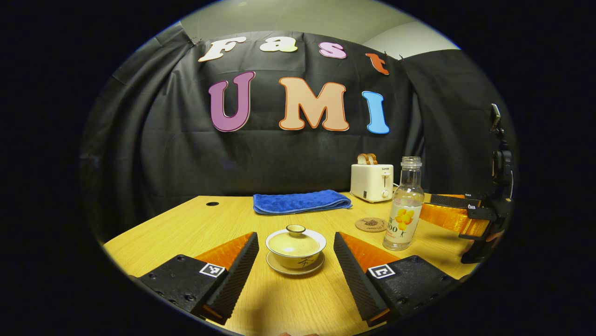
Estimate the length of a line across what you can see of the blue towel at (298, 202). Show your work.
Physical size ≈ 32.8 cm
Edges: (253, 205), (349, 199)
Size in pixels = √((349 - 253)² + (205 - 199)²) = 96 px
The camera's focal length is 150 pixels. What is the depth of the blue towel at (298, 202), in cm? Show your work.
Distance = focal length · physical size / size in pixels = 150 · 32.8 / 96 = 51.2 cm
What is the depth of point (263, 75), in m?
0.594
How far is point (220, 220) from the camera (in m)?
0.376
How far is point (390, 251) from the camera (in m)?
0.195
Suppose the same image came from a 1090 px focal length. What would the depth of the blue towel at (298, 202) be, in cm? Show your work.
Distance = focal length · physical size / size in pixels = 1090 · 32.8 / 96 = 372.4 cm
